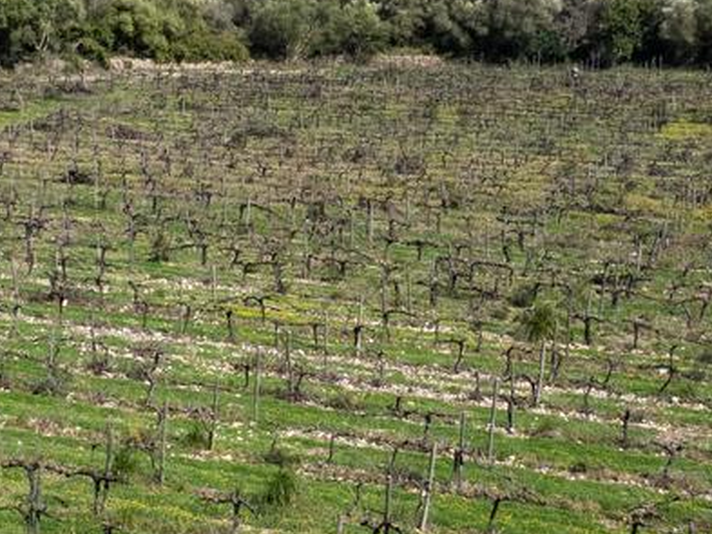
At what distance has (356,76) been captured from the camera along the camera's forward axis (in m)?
78.6

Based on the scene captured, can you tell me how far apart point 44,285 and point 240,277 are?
17.9 ft

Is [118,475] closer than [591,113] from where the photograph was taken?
Yes

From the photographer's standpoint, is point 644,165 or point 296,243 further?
point 644,165

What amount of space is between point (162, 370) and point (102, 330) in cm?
353

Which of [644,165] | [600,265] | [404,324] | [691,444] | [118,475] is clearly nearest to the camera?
[118,475]

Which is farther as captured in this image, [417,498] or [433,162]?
[433,162]

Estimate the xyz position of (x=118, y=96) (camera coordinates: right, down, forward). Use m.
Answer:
(-13.78, -9.86, 70.47)

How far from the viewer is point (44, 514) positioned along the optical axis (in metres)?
17.3

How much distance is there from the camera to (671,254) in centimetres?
3896

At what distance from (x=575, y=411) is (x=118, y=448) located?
29.6 feet

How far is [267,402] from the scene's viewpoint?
2353cm

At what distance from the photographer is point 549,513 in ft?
62.2

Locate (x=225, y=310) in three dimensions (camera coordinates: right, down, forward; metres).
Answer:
(-3.12, 1.02, 29.12)

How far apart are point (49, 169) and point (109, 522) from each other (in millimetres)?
34557

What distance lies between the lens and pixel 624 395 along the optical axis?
25.6m

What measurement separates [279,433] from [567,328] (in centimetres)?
974

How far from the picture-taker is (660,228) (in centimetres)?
4197

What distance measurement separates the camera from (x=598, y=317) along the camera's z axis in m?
31.1

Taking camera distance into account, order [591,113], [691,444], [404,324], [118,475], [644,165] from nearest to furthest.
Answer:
[118,475]
[691,444]
[404,324]
[644,165]
[591,113]

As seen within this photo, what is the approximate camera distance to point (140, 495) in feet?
60.1

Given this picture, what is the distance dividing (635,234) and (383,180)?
39.7 ft

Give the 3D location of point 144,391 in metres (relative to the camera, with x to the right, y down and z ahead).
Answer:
(-4.10, 2.40, 23.62)
